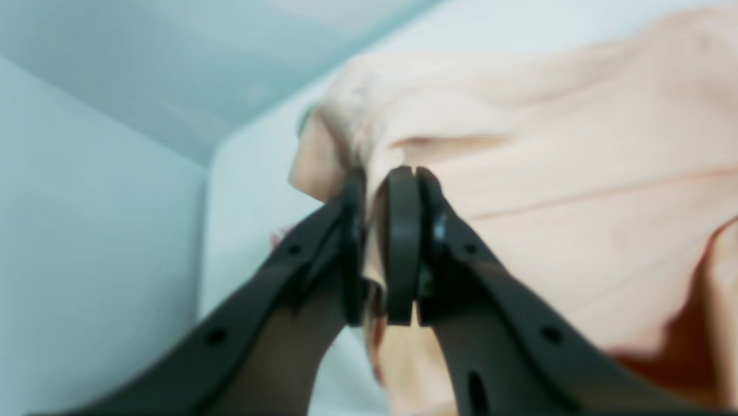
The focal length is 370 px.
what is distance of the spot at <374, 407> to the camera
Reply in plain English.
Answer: The spot at <374, 407> sits about 35.4 cm away.
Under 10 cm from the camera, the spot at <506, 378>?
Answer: Yes.
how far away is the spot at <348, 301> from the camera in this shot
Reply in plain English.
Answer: Roughly 9.8 cm.
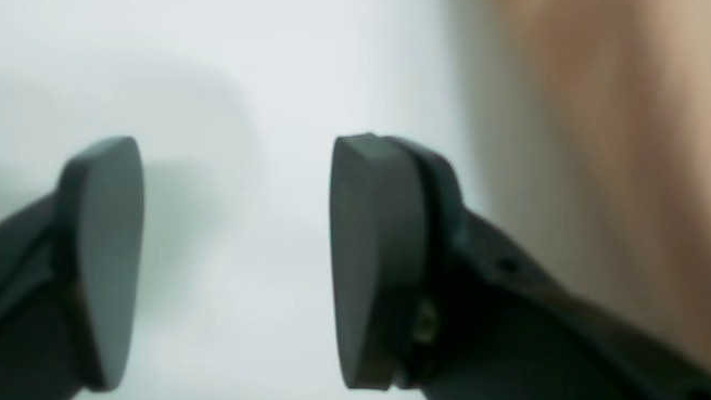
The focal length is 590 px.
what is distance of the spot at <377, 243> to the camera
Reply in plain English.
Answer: The spot at <377, 243> sits about 8.7 cm away.
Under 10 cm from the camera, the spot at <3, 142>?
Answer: No.
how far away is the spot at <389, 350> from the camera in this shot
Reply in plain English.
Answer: Roughly 9.2 cm.
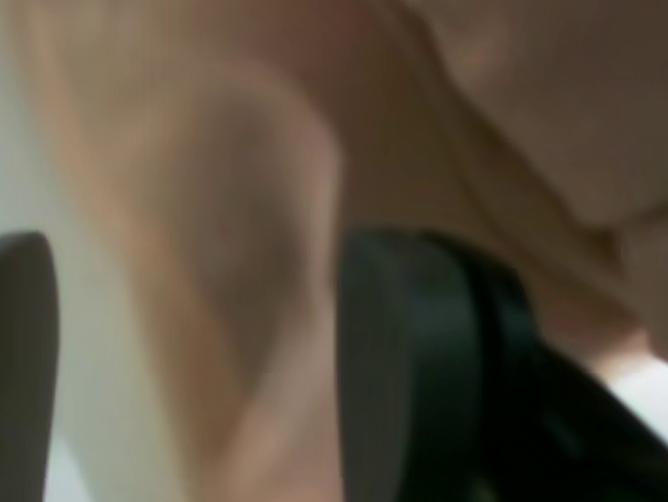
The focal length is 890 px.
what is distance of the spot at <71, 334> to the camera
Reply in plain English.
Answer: The spot at <71, 334> sits about 16.5 cm away.
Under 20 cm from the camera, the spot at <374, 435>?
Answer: Yes.
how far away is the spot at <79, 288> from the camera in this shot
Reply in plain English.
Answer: Roughly 16.7 cm.
